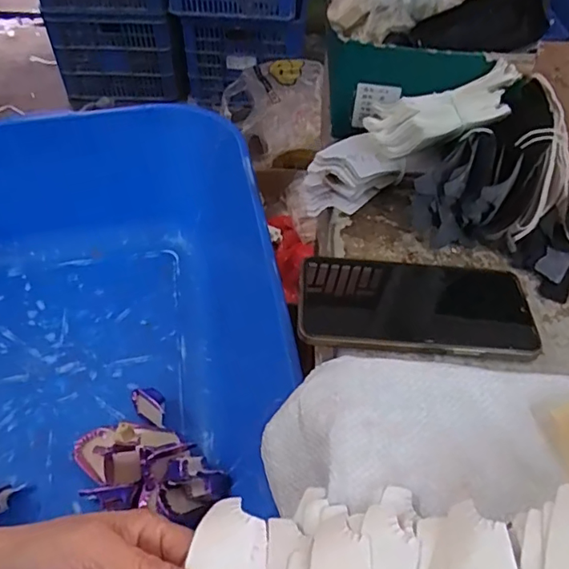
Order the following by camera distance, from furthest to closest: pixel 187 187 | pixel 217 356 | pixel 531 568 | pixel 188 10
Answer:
pixel 188 10
pixel 187 187
pixel 217 356
pixel 531 568

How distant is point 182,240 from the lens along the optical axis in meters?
0.764

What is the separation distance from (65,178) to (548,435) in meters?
0.659

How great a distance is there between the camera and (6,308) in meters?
0.699

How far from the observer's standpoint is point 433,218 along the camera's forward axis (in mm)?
422

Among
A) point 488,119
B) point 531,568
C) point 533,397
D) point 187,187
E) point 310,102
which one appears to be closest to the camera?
point 531,568

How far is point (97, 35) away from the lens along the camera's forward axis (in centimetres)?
184.7

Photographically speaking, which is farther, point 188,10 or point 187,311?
point 188,10

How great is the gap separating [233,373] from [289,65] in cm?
78.4

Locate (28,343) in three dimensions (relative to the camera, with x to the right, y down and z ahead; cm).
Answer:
(-32.1, 7.4, 66.4)

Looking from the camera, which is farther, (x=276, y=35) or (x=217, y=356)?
(x=276, y=35)

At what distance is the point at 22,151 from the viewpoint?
0.703m

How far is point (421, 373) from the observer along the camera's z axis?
34.3 centimetres

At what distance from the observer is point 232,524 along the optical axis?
26.3 cm

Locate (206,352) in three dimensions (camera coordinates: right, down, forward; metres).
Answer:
(-0.096, 0.083, 0.651)

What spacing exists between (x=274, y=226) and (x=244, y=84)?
0.413 m

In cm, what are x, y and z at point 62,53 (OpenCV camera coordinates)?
(-76.0, -79.0, 181.2)

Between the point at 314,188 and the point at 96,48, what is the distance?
1.720m

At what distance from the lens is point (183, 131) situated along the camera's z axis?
0.704 metres

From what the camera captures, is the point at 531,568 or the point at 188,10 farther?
the point at 188,10

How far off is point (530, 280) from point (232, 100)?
42.68 inches

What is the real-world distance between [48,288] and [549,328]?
24.25 inches

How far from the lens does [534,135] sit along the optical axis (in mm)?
419
